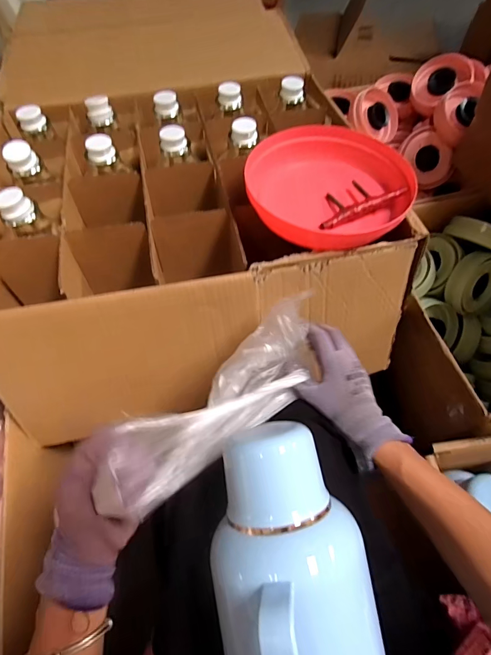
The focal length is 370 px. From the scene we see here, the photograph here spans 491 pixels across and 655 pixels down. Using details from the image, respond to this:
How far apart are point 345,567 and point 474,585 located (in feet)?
0.400

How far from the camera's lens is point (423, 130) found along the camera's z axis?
0.857 metres

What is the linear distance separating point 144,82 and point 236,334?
638 millimetres

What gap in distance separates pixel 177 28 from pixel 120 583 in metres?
1.120

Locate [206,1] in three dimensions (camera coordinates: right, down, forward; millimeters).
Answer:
(-89, -748, 847)

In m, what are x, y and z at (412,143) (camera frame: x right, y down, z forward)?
(0.393, -0.431, 0.866)

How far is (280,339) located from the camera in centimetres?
41.1

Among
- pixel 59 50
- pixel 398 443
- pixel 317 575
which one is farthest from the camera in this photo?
pixel 59 50

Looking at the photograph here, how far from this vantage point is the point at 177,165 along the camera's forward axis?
2.096 feet

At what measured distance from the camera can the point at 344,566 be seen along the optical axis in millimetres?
290

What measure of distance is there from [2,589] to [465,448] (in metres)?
0.619

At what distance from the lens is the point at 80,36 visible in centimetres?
77.8

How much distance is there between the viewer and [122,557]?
638 mm

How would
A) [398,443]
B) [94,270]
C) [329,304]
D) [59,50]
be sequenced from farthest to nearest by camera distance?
[59,50]
[94,270]
[329,304]
[398,443]

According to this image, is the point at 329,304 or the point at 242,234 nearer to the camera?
the point at 329,304

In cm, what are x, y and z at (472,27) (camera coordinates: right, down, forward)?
(107.9, -142.2, 174.7)

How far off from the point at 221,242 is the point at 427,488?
0.438 metres

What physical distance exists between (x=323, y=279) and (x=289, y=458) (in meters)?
0.264

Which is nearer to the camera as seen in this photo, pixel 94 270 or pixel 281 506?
pixel 281 506

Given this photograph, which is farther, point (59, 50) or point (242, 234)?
point (59, 50)

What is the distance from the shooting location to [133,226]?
54.2cm

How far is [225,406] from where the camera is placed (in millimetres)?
365

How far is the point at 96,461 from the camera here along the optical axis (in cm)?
29.5
